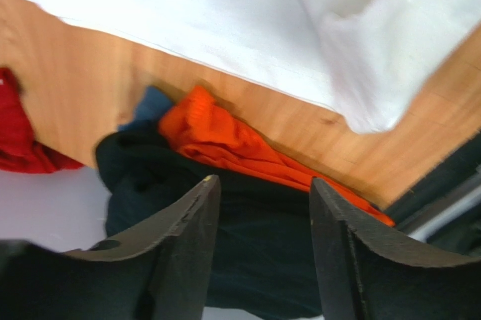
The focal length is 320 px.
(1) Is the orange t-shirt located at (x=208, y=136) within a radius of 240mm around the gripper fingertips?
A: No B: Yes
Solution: B
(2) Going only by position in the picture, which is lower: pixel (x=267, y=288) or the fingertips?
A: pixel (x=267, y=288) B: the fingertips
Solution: A
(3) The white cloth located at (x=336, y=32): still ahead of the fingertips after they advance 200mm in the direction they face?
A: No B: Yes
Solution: A
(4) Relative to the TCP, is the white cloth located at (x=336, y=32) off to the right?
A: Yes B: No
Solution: A
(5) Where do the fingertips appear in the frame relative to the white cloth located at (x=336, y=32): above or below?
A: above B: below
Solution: B
